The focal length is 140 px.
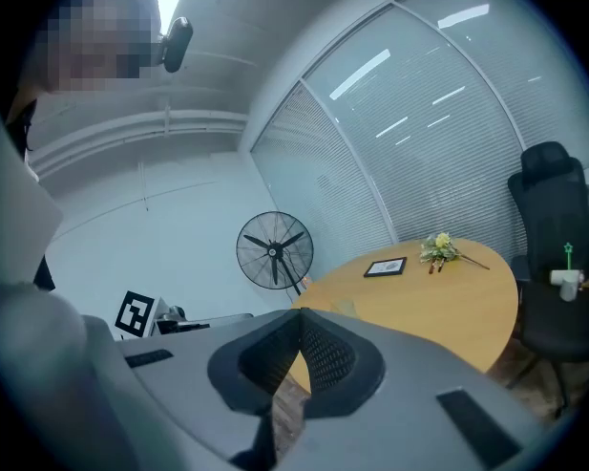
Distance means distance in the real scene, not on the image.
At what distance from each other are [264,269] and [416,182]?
55.22 inches

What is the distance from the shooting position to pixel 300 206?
145.5cm

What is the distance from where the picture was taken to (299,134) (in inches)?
45.95

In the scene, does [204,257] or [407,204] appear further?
[204,257]

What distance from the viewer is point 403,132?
0.65m

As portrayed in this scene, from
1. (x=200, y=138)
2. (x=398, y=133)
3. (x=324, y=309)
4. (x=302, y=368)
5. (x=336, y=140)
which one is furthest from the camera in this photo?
(x=200, y=138)

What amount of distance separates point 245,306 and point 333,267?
1008mm

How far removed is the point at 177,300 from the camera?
1.10m

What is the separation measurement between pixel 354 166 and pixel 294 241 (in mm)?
811

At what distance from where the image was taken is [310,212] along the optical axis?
1387 millimetres

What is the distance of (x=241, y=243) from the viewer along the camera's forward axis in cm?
134.3

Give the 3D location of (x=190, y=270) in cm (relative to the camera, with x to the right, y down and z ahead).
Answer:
(-102.8, 33.9, 123.8)

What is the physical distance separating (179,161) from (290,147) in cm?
136.5

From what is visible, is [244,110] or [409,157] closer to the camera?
[409,157]

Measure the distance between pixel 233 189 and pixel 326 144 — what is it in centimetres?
118.7

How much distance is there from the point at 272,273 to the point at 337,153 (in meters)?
1.19

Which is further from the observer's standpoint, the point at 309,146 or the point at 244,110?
the point at 244,110

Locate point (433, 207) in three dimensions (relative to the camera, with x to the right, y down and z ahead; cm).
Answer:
(85.6, -18.0, 67.1)

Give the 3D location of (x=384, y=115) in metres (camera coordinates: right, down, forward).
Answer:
(0.561, -0.777, 0.678)

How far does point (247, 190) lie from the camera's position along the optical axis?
175.6cm

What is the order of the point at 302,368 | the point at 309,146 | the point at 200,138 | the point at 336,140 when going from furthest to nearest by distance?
1. the point at 200,138
2. the point at 309,146
3. the point at 336,140
4. the point at 302,368

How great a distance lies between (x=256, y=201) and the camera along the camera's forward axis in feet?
5.80

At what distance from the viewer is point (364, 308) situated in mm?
463
